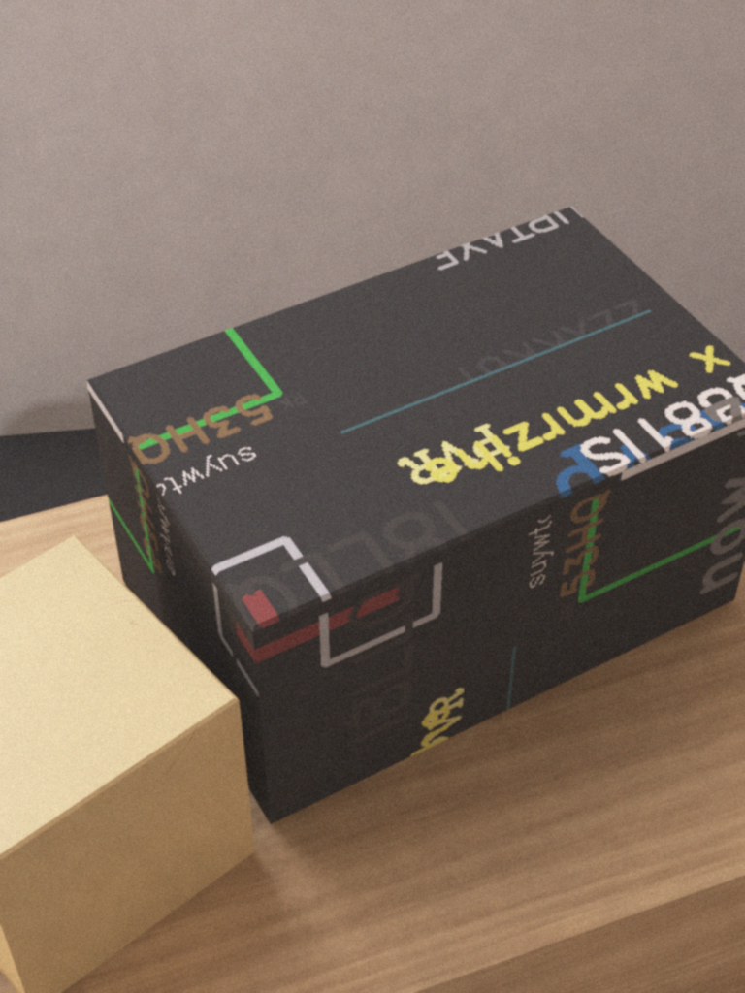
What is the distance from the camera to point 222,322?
2.717 ft

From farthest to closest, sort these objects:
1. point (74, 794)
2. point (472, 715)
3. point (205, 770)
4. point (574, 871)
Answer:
point (472, 715) → point (574, 871) → point (205, 770) → point (74, 794)

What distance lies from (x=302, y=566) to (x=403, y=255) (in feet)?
1.748

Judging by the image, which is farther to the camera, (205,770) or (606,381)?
(606,381)

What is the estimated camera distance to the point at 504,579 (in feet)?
1.049

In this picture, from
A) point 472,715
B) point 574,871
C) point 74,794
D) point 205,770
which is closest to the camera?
point 74,794

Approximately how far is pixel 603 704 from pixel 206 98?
459mm

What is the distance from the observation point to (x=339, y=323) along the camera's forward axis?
34.7cm

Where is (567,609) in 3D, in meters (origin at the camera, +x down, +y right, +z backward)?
(0.025, 0.043, -0.341)

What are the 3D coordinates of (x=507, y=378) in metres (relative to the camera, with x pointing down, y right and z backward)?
(-0.025, 0.029, -0.334)

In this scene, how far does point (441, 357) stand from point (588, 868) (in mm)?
114

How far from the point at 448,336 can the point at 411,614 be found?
68 millimetres

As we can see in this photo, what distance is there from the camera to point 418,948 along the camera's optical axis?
31.6 cm

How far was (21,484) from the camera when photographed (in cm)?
84.2

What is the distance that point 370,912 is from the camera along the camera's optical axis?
1.056ft

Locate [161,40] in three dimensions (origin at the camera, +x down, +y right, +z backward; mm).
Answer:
(-207, -96, -705)

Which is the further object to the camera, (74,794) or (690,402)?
(690,402)

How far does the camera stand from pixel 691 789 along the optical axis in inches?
13.47

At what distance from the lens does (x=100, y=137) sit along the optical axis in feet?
2.421

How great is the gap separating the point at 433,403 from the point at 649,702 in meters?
0.089

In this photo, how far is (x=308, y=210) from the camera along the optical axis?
0.783 meters

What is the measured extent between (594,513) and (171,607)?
3.76 inches

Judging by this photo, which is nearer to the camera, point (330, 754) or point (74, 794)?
point (74, 794)
